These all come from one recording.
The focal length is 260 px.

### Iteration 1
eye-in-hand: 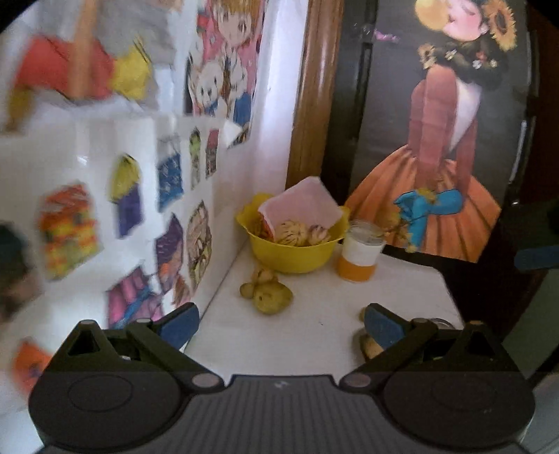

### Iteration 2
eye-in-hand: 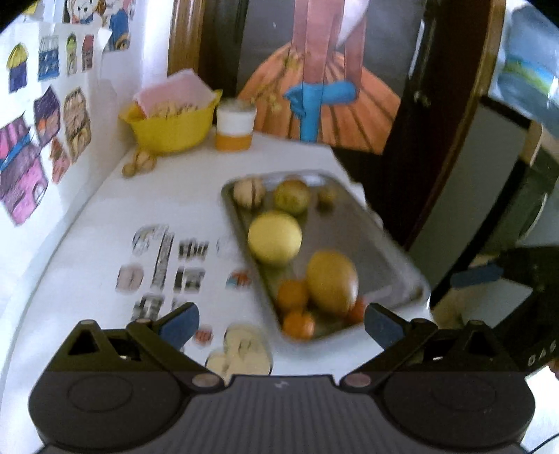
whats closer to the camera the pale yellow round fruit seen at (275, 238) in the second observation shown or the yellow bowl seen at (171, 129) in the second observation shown It's the pale yellow round fruit.
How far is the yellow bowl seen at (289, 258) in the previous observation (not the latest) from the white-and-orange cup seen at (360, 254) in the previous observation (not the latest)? That's roughly 13.5 cm.
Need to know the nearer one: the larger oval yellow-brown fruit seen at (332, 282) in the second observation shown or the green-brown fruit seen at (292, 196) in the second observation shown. The larger oval yellow-brown fruit is closest.
